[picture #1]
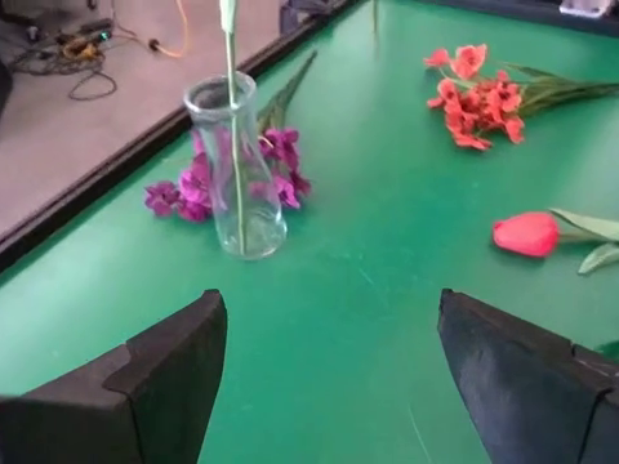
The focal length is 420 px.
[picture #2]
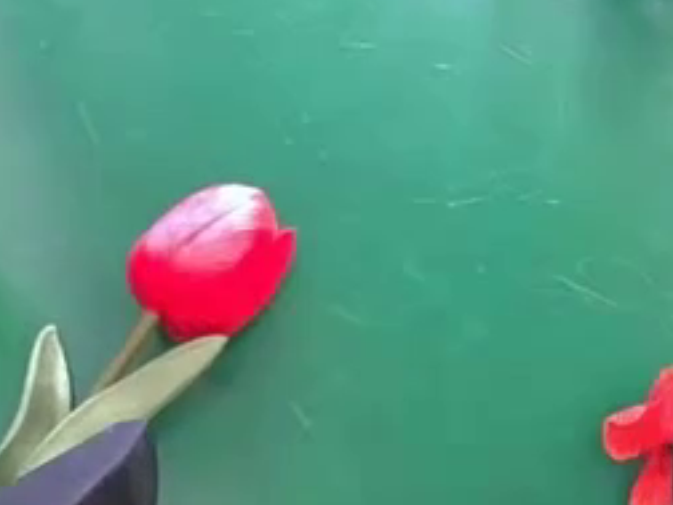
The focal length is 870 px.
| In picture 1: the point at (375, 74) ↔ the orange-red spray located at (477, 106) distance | 15.1 cm |
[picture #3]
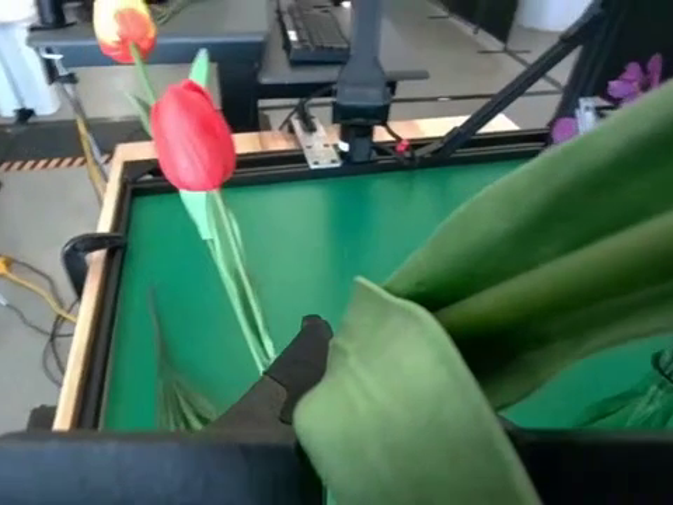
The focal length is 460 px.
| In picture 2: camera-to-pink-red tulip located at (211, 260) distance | 22.0 cm |
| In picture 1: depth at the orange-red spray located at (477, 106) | 42.0 cm |
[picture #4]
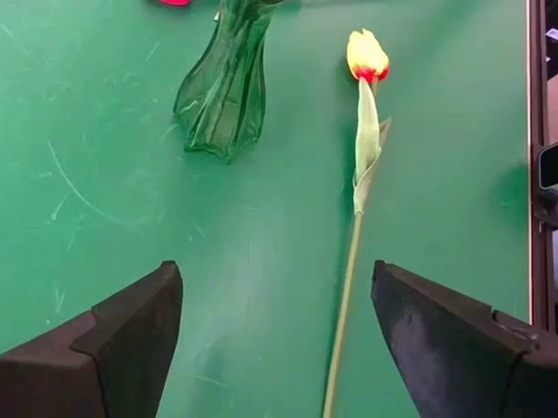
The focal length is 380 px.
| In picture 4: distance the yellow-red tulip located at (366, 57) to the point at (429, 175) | 11.1 cm |
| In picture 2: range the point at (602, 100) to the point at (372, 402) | 12.4 cm |
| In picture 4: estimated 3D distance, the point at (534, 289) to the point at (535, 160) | 12.0 cm |
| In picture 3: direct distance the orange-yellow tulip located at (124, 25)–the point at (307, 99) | 62.6 cm |
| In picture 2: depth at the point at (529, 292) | 24.0 cm |
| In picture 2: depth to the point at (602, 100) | 27.3 cm |
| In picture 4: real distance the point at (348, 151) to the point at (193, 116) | 12.9 cm |
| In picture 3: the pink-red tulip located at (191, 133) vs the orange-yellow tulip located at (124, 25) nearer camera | the pink-red tulip |
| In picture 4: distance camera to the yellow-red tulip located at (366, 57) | 31.7 cm |
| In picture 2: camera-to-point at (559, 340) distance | 23.3 cm |
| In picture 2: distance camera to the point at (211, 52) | 27.9 cm |
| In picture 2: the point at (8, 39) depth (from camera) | 28.1 cm |
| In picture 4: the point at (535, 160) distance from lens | 36.1 cm |
